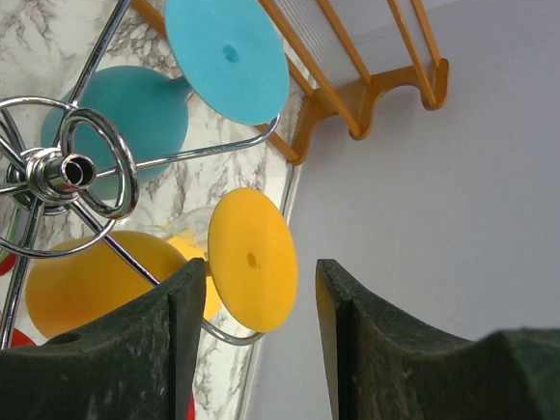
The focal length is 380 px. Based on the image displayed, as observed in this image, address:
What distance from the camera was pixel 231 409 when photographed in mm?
649

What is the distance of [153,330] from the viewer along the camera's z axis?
0.083m

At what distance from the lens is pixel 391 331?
0.077 meters

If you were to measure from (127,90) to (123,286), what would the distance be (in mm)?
118

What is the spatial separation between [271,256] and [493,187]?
52.3 cm

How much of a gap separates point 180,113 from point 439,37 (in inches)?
27.60

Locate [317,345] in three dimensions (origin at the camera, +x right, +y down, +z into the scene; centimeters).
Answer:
(6.5, 23.9, 66.5)

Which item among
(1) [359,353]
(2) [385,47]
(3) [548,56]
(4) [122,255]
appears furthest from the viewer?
(2) [385,47]

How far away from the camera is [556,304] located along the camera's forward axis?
0.498m

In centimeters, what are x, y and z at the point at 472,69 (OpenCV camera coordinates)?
(35.3, -25.8, 69.8)

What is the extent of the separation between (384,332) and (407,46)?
578mm

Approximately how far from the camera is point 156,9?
55.1 centimetres

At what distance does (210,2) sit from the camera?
176mm

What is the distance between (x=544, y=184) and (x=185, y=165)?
1.769ft

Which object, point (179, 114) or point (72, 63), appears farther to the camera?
point (72, 63)

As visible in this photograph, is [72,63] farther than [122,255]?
Yes

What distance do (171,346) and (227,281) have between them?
0.259 ft

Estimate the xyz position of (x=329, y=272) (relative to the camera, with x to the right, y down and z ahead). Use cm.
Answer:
(1.6, 2.1, 12.5)

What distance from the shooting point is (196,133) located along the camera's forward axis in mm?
606

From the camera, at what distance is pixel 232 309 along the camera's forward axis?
0.171 m

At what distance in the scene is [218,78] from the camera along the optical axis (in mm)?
175

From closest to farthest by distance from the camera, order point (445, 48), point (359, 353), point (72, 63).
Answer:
point (359, 353) → point (72, 63) → point (445, 48)
